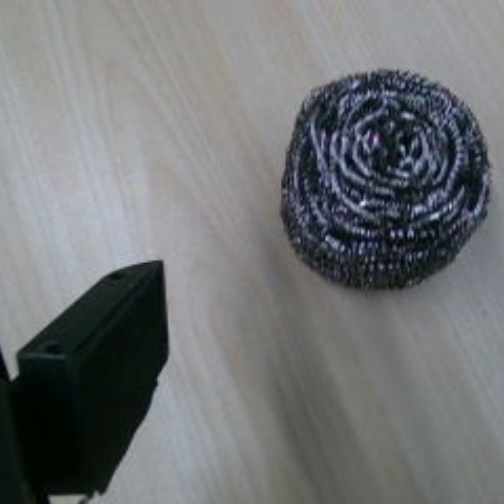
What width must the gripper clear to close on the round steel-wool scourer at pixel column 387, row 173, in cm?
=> 5.4 cm wide.
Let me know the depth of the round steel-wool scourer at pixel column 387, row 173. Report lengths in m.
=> The camera is 0.115 m from the round steel-wool scourer at pixel column 387, row 173.
